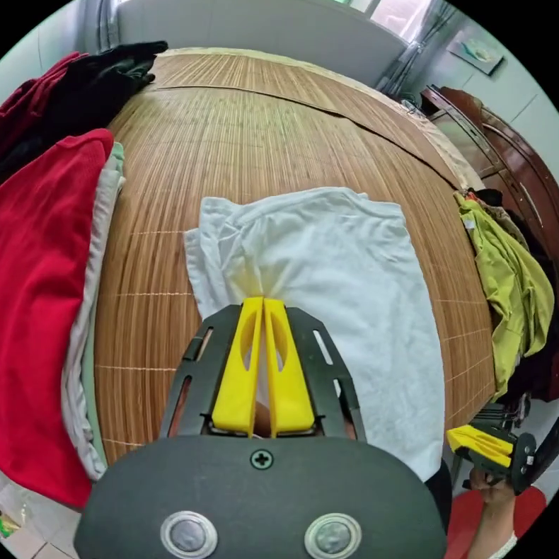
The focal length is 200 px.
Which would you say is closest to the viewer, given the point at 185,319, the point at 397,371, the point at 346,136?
the point at 185,319

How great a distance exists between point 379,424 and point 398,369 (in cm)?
8.8

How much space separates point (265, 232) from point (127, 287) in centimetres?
18.5

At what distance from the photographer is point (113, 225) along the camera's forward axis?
8.59 inches

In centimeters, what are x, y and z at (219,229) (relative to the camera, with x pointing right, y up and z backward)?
(-7.0, 6.0, -22.8)

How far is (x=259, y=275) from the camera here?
22.8 cm

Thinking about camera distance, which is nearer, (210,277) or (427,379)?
(210,277)

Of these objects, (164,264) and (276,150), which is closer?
(164,264)

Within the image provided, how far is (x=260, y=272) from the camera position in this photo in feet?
0.76

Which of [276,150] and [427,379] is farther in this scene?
[276,150]

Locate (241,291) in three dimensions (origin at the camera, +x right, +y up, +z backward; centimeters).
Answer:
(-4.0, -1.2, -21.1)

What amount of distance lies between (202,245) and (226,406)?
192 mm

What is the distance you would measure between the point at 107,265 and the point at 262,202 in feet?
0.73

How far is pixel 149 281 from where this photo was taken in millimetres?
208

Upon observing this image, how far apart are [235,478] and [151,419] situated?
0.20m

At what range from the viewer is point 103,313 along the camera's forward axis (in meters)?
0.18

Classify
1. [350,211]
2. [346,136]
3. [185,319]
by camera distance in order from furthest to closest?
[346,136], [350,211], [185,319]

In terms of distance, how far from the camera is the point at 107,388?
14.6cm

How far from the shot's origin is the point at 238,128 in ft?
1.21

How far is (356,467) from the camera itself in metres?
0.04

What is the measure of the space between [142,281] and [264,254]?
0.15m

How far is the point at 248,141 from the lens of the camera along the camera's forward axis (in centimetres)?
35.6

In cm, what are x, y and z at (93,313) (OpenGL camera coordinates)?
(-21.4, -3.2, -16.5)
